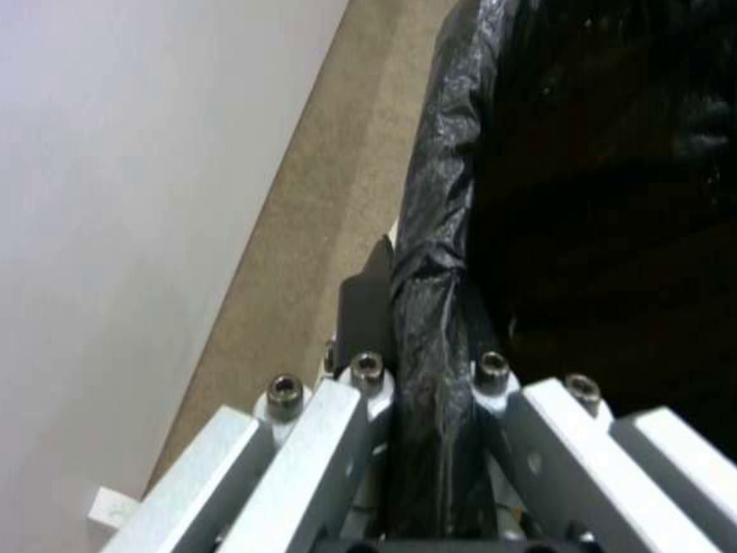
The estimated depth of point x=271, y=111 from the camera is 68.3 cm.
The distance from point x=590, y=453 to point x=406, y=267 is 5.2 cm.
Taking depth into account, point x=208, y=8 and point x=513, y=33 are 44.2 cm apart.
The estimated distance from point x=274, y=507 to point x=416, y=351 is 4.3 cm.
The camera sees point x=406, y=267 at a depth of 10.6 cm.
